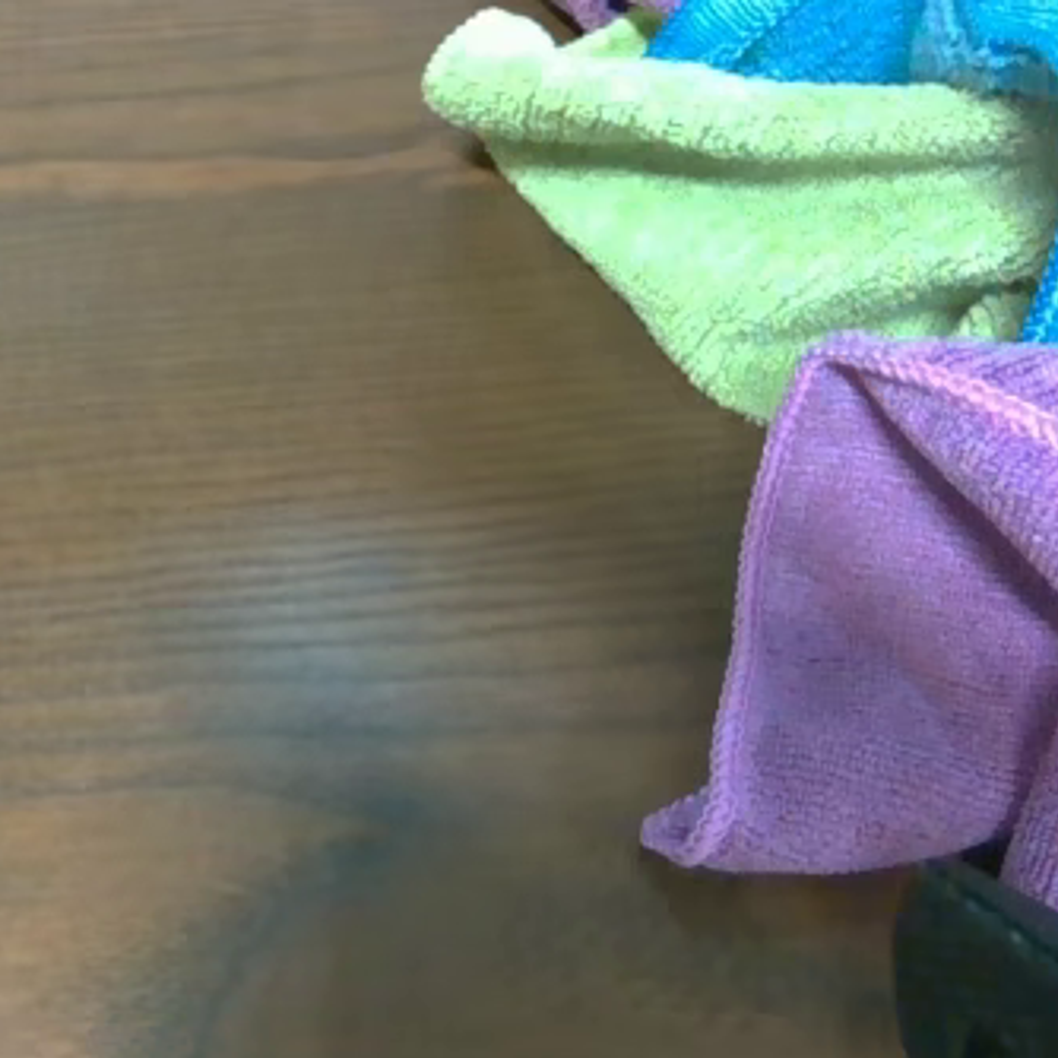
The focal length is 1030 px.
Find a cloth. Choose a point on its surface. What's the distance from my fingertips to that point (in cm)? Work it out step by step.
Where the fingertips would meet: at (378, 943), depth ≈ 9.5 cm
Cloth: at (787, 210), depth ≈ 22.0 cm
Forward = object depth - fingertip depth = 22.0 - 9.5 = 12.5 cm
Right of the fingertips ≈ 8.8 cm
Down from the fingertips ≈ -11.1 cm
Straight-line distance = sqrt(forward^2 + right^2 + down^2) = sqrt(12.5^2 + 8.8^2 + (-11.1)^2) = 18.9 cm
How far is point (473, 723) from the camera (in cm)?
20.6
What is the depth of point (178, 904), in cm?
18.7
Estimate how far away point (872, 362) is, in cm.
17.7
